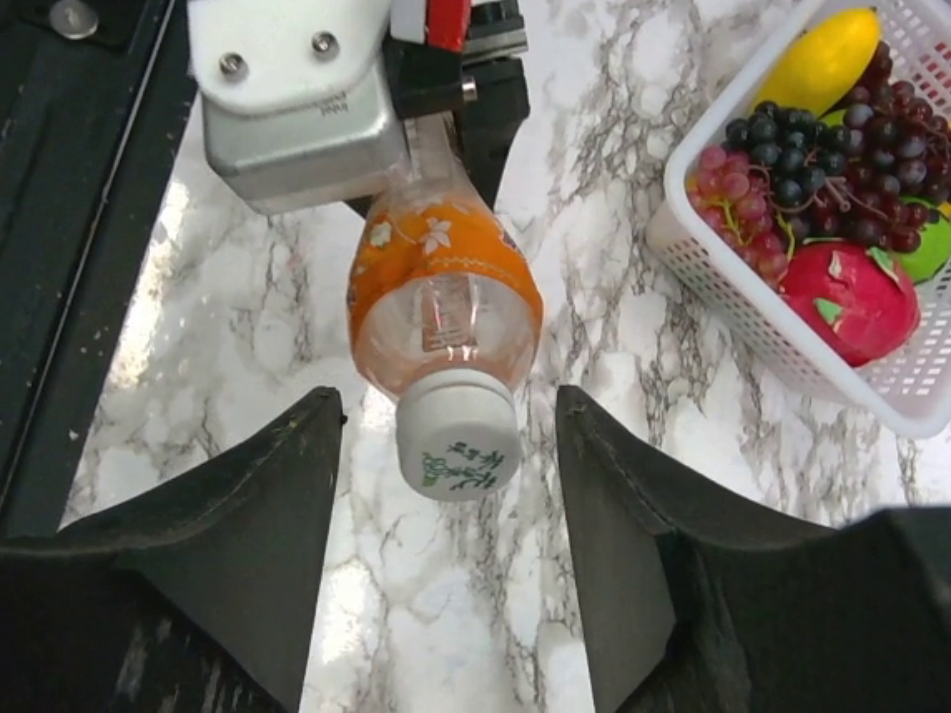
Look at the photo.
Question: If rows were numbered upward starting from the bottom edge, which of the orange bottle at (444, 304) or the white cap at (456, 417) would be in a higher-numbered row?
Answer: The orange bottle

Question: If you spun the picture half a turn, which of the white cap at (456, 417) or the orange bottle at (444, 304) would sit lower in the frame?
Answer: The orange bottle

